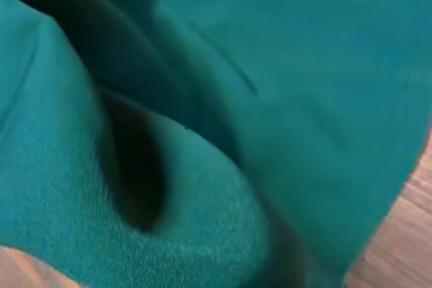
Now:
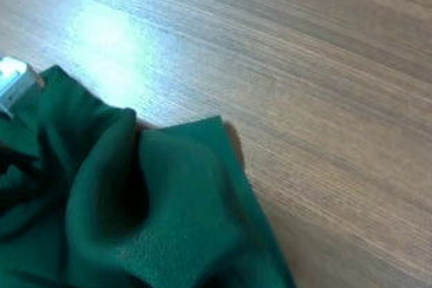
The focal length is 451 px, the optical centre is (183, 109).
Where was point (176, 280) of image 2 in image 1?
on the gripper
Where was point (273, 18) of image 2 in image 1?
out of view
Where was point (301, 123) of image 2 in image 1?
out of view
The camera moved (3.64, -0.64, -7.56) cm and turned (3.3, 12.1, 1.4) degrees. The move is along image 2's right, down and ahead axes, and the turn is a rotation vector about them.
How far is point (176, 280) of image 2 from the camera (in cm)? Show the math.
In image 1: it moves with the camera, so can't triangulate
Depth by eye ≈ 7.8 cm
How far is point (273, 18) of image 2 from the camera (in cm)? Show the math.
In image 1: out of view, so can't triangulate
Depth by eye ≈ 43.6 cm
